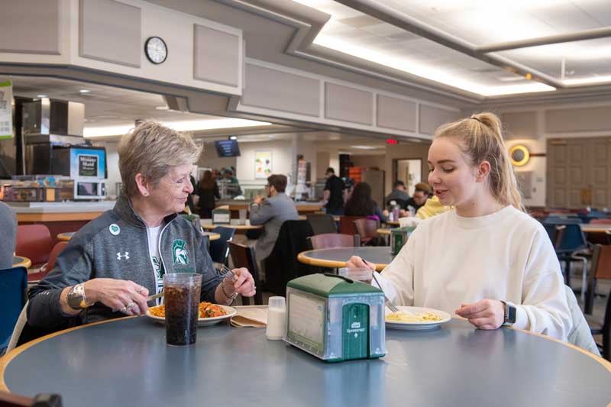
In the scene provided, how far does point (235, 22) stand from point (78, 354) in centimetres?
519

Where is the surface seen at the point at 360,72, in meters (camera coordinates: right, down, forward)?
(0.74, -1.79, 8.11)

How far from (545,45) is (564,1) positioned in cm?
127

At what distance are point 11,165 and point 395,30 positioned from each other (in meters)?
6.57

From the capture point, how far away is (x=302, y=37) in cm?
641

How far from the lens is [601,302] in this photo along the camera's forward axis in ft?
19.5

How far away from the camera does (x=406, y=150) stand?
14.2 m

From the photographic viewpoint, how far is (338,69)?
7938mm

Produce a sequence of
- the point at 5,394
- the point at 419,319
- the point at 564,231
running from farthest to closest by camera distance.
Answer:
the point at 564,231, the point at 419,319, the point at 5,394

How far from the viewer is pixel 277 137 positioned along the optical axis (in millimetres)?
14500

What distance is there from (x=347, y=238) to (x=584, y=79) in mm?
6896

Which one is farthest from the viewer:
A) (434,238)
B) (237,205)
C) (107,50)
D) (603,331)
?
(237,205)

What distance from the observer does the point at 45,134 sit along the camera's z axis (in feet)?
30.8

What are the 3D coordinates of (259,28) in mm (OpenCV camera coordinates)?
(-477, -1806, 6145)

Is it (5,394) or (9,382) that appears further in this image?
(9,382)

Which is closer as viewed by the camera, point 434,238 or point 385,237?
point 434,238

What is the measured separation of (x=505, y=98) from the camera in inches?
413

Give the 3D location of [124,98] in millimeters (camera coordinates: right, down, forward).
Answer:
(-3239, -1876, 10672)

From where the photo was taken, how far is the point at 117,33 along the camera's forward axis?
510cm

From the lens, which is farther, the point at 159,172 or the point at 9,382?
the point at 159,172

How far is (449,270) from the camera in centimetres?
190

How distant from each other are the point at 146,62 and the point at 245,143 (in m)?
11.0

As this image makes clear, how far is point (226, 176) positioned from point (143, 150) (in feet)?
35.5
